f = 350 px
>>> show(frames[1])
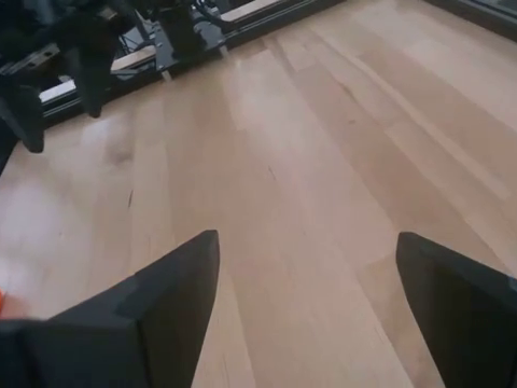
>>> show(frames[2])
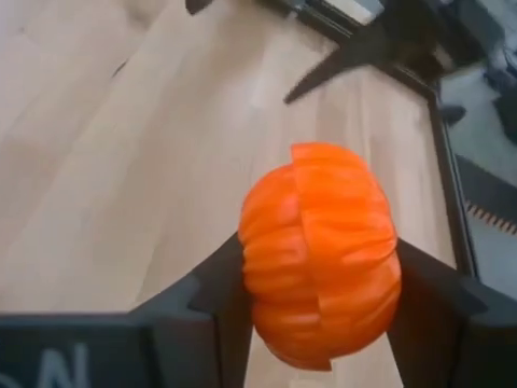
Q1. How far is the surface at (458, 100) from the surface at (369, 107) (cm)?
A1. It comes to 277.2 centimetres.

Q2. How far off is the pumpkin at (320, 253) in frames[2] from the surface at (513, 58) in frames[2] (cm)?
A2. approx 437.3 centimetres

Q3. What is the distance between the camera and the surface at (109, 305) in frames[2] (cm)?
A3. About 26.7 centimetres.

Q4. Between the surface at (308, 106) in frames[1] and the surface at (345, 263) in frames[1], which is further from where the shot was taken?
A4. The surface at (308, 106) in frames[1] is the more distant one.

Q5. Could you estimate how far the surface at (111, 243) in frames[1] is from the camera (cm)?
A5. Roughly 38.4 centimetres from the viewpoint.

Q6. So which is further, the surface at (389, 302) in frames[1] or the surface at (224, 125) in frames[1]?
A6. My answer is the surface at (224, 125) in frames[1].

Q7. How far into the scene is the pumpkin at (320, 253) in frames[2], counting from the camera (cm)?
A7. Its depth is about 7.9 centimetres.

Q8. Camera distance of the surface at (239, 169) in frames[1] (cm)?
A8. That's 39.5 centimetres.

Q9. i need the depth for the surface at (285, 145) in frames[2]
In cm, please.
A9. The camera is 42.9 centimetres from the surface at (285, 145) in frames[2].

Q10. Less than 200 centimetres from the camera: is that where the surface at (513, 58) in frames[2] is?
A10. no

